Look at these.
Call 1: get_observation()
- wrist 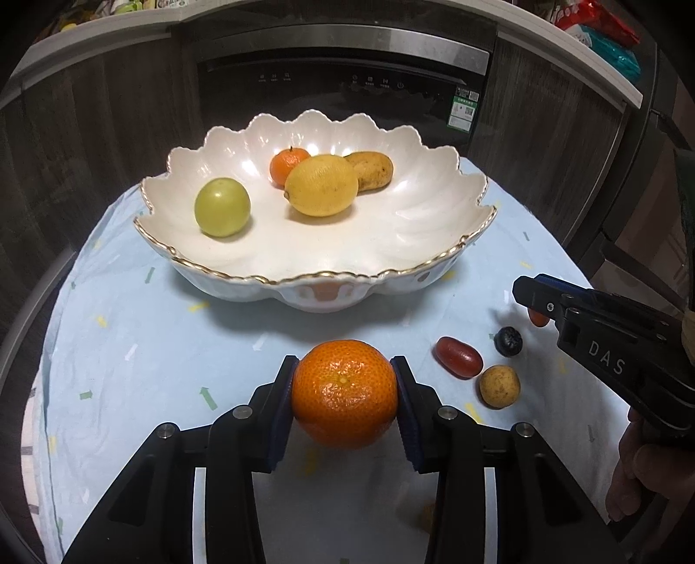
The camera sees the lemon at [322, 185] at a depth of 0.19 m.
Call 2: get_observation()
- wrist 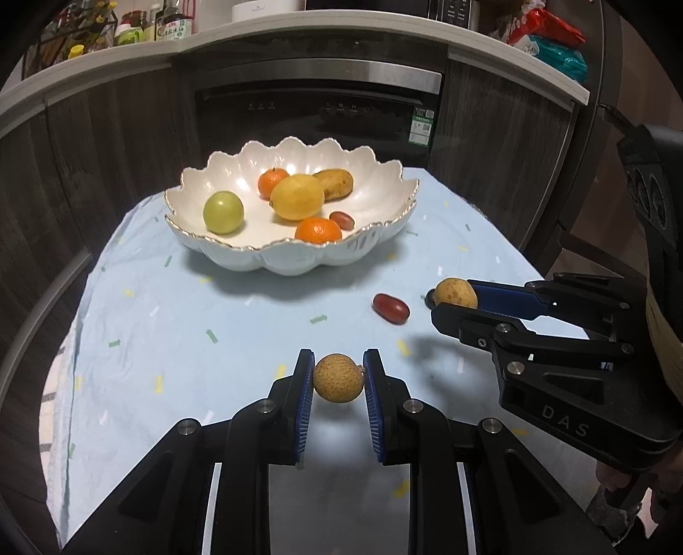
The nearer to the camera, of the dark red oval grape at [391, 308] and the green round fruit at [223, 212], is the dark red oval grape.
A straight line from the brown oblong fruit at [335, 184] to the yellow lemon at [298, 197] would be 0.08 m long.
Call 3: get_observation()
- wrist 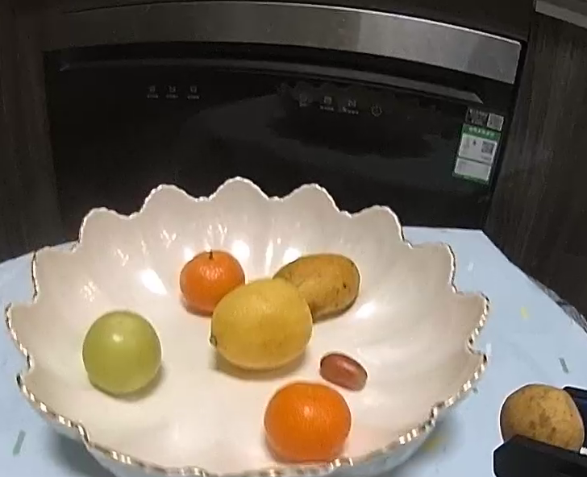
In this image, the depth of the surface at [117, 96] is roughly 0.60 m.
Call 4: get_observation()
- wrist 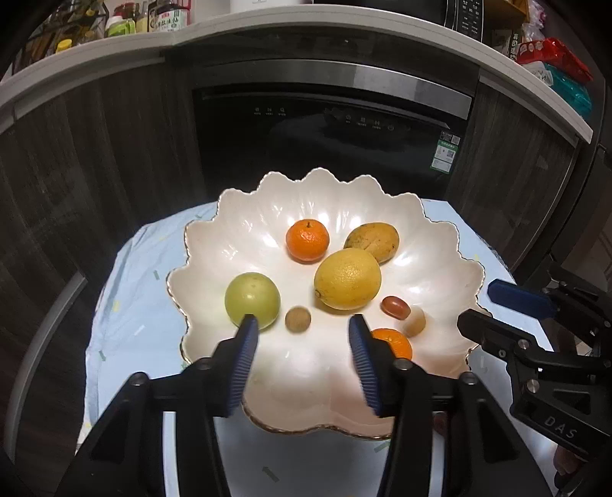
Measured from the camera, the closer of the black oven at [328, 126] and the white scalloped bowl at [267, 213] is the white scalloped bowl.
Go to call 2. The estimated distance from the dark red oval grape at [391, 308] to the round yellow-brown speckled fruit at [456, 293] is 0.08 m.
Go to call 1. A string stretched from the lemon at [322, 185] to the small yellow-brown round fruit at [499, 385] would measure 0.18 m.
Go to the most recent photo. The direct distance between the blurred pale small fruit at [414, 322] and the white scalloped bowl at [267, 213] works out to 0.19 m.
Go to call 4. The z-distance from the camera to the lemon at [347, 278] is 0.19 m.
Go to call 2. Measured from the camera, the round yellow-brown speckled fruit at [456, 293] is 0.14 m away.
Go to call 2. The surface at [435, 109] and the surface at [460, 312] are 0.50 m apart.
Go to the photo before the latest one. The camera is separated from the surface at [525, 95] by 0.50 m.
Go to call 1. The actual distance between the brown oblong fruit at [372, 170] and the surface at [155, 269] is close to 0.22 m.
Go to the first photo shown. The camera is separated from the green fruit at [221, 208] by 0.18 m.
